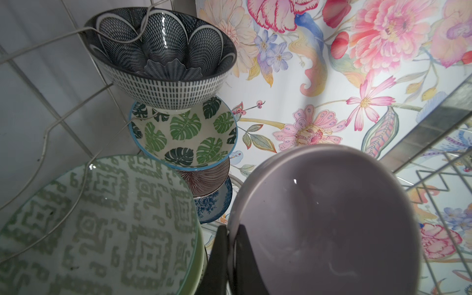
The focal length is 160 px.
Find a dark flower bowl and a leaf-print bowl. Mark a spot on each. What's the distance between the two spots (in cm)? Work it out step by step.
Dark flower bowl: pixel (171, 69), depth ≈ 17.4 cm
Leaf-print bowl: pixel (190, 139), depth ≈ 22.8 cm
Gap across the image ≈ 7.0 cm
Depth gap = 22.8 - 17.4 = 5.4 cm
Total distance = sqrt(gap across the image^2 + depth gap^2) = sqrt(7.0^2 + 5.4^2) = 8.8 cm
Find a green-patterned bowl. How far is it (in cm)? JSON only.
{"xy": [122, 248], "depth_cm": 14.3}
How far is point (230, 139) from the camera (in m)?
0.20
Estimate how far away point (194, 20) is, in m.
0.17
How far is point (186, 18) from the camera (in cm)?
17.0
